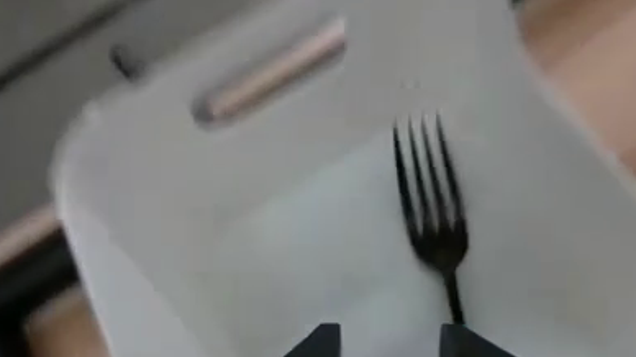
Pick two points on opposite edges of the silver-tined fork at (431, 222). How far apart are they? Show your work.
Actual span ≈ 2.3 cm
Opposite edges: (406, 229), (464, 215)
Span in pixels = sqrt((464 - 406)^2 + (229 - 215)^2) = 60 px
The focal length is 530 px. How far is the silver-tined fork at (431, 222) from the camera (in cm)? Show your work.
Depth = focal length * actual span / span in pixels = 530 * 2.3 / 60 = 20.3 cm
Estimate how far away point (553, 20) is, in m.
0.229
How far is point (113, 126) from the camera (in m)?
0.156
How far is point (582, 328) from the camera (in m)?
0.184
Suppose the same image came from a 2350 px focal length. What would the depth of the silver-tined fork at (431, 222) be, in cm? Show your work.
Depth = focal length * actual span / span in pixels = 2350 * 2.3 / 60 = 90.1 cm
